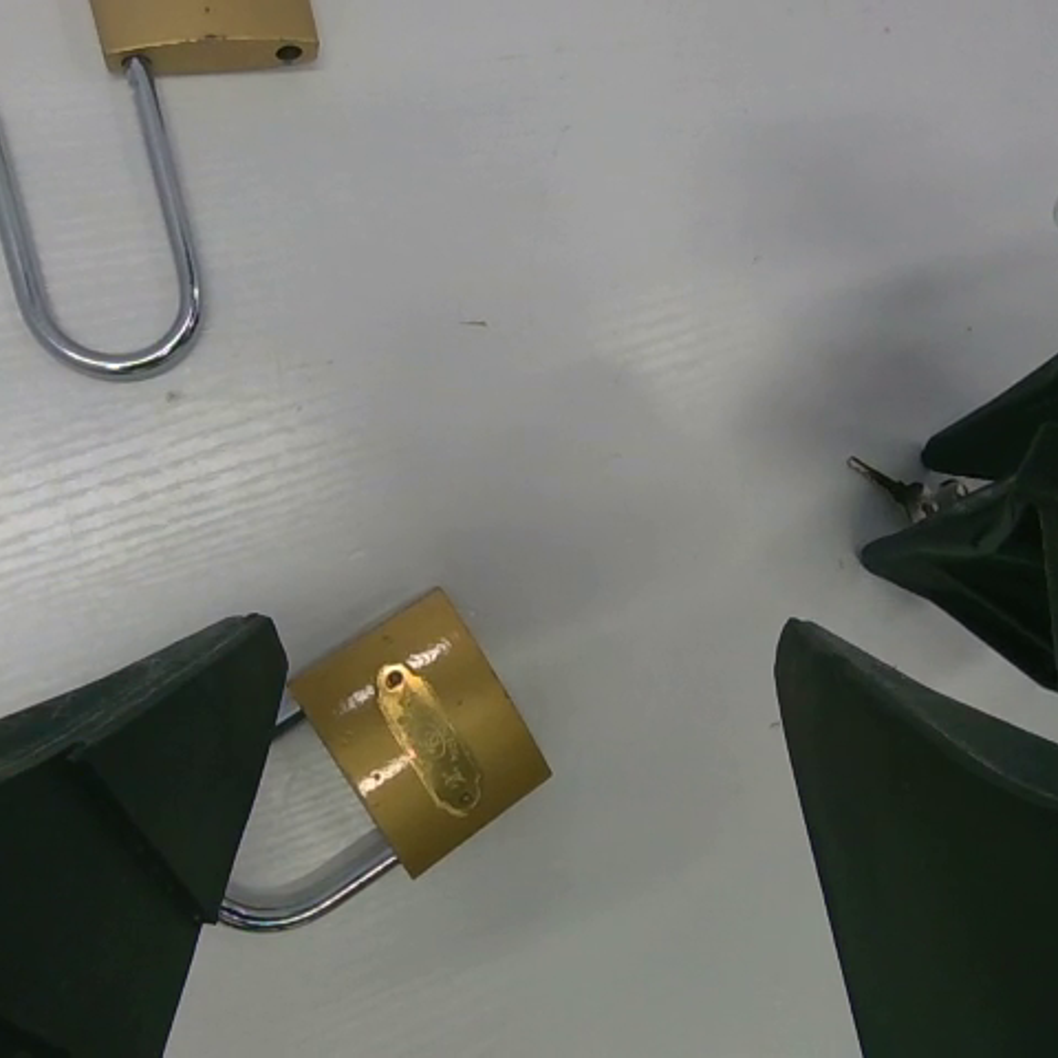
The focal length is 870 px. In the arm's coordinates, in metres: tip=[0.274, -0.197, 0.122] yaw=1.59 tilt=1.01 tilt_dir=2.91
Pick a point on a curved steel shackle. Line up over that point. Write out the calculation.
Curved steel shackle: at (157, 358)
Where the gripper would land: (410, 617)
Error right in the image ≈ -0.069 m
Error up in the image ≈ 0.069 m
Image right, in the arm's axes = (cos(yaw), sin(yaw)) = (cos(1.59), sin(1.59)) = (-0.019, 1.000)
Image up, in the arm's axes = (-sin(yaw), cos(yaw)) = (-1.000, -0.019)
Move = error right * image right + error up * image up = -0.069 * (-0.019, 1.000) + 0.069 * (-1.000, -0.019) = (-0.068, -0.070) m
Goal = tip + move = (0.274, -0.197) + (-0.068, -0.070) = (0.206, -0.267) m
Length of the move = sqrt((-0.068)^2 + (-0.070)^2) = 0.098 m
Already lined up (within 0.02 m)? 0.098 >= 0.02, so no
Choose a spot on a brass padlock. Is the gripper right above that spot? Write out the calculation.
Brass padlock: at (417, 721)
Where the gripper would land: (410, 617)
Error right in the image ≈ 0.002 m
Error up in the image ≈ -0.028 m
Image right, in the arm's axes = (cos(yaw), sin(yaw)) = (cos(1.59), sin(1.59)) = (-0.019, 1.000)
Image up, in the arm's axes = (-sin(yaw), cos(yaw)) = (-1.000, -0.019)
Move = error right * image right + error up * image up = 0.002 * (-0.019, 1.000) + (-0.028) * (-1.000, -0.019) = (0.028, 0.003) m
Goal = tip + move = (0.274, -0.197) + (0.028, 0.003) = (0.302, -0.194) m
Length of the move = sqrt(0.028^2 + 0.003^2) = 0.028 m
Lined up (within 0.02 m)? 0.028 >= 0.02, so no
